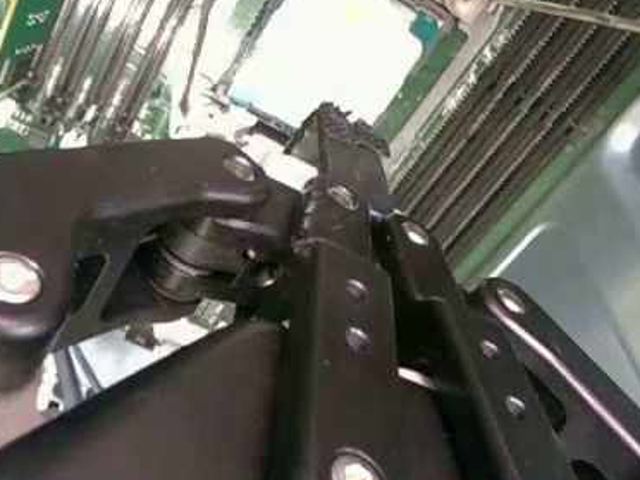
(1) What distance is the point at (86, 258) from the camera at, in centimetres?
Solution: Approximately 9.3 cm
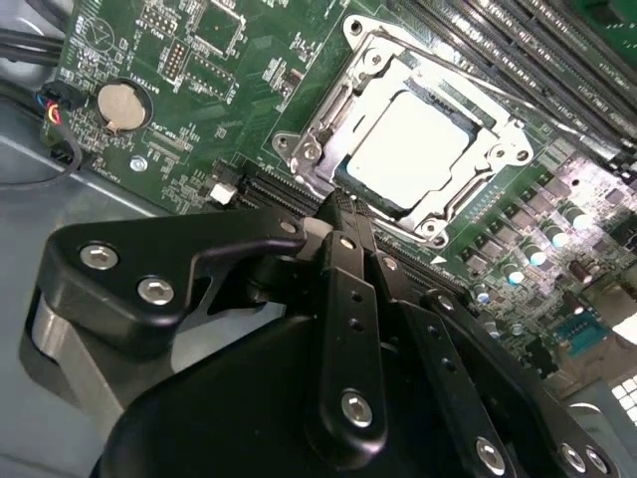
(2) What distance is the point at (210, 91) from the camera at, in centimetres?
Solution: Approximately 16.8 cm
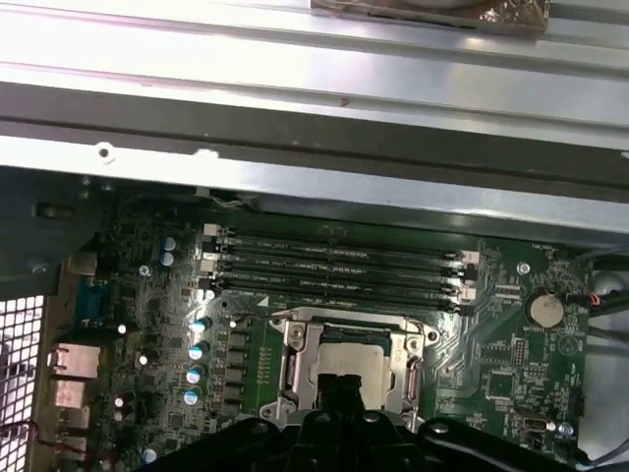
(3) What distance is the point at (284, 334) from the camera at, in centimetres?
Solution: Approximately 23.1 cm
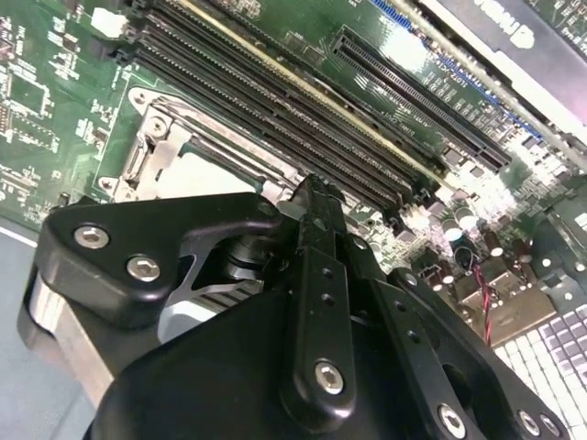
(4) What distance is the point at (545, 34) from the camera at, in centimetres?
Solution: Approximately 7.1 cm
